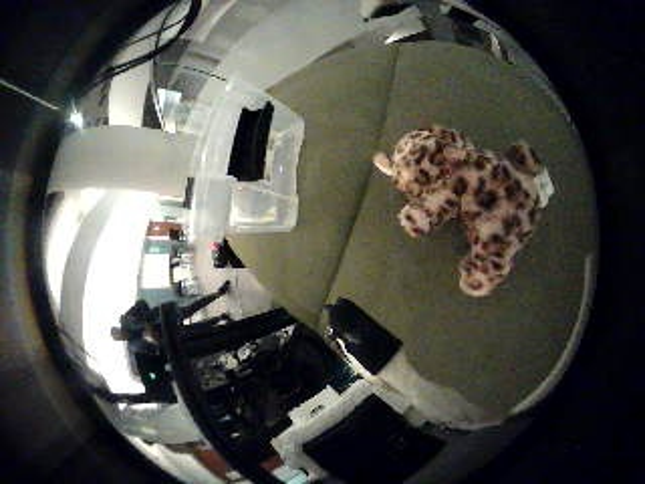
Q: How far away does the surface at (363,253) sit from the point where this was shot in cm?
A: ~22.0 cm.
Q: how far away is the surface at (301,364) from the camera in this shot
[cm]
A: ~43.8 cm.
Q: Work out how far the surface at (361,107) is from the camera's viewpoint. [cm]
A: ~21.6 cm.
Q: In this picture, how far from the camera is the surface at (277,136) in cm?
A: ~23.4 cm.
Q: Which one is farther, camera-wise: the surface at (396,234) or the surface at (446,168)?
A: The surface at (396,234).
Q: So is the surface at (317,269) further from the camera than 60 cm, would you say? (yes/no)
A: No.
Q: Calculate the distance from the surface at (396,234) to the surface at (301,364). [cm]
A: ~55.0 cm.
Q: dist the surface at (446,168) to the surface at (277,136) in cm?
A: ~26.4 cm.
